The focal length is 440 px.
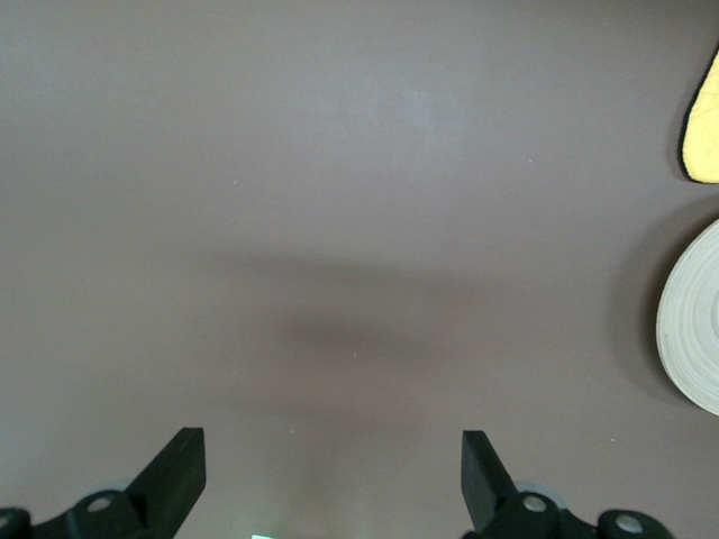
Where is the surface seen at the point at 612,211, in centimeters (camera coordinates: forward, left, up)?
(54.6, -31.5, 7.9)

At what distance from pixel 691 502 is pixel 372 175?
65.8 cm

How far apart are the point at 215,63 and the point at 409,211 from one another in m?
0.298

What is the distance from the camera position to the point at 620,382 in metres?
0.595

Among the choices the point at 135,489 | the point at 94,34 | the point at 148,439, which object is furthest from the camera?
the point at 148,439

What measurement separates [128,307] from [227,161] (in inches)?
9.70

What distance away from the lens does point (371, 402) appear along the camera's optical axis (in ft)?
2.012

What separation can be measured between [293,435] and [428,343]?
23.8cm

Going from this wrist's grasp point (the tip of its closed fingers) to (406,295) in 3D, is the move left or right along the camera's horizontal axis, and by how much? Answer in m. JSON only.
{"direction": "right", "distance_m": 0.067}

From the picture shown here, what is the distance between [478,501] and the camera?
0.129 meters

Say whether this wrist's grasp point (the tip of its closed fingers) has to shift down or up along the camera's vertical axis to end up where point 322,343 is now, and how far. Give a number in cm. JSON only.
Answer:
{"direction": "down", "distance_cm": 3.2}

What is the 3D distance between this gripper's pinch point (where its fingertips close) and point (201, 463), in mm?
48

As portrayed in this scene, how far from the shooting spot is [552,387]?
60.0 cm

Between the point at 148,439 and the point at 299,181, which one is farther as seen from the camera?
the point at 148,439

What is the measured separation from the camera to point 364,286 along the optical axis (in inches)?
22.68

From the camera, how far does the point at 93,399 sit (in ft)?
2.062

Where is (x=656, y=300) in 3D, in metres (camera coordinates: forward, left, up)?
(0.569, -0.387, -0.034)

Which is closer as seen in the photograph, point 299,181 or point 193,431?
point 193,431

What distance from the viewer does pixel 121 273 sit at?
1.922ft

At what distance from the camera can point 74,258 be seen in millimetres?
583

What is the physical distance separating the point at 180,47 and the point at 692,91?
0.614 metres

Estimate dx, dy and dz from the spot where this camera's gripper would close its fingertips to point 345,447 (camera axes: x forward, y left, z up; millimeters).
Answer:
(466, 15, -189)

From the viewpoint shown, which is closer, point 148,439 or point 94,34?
point 94,34

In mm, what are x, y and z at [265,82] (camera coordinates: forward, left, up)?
(527, 118, 233)

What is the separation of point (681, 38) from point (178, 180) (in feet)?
2.056

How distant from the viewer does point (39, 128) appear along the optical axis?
548 mm

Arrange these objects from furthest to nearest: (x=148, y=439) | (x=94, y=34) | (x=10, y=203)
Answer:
(x=148, y=439) → (x=10, y=203) → (x=94, y=34)
